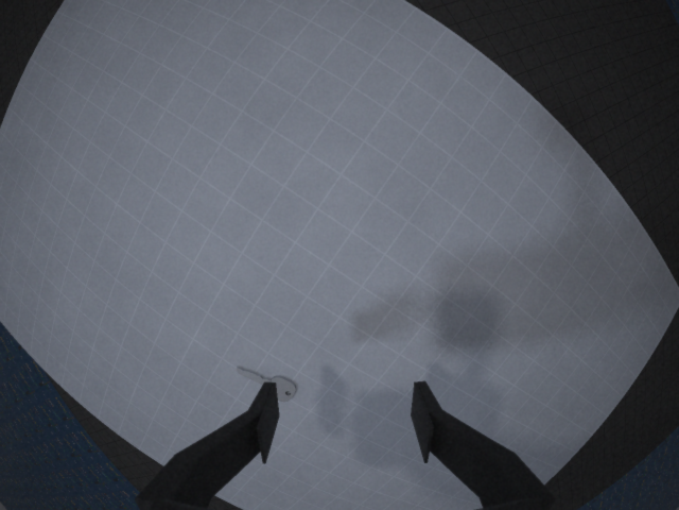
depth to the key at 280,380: 8.6 in
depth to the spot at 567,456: 9.6 in
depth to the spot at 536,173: 7.7 in
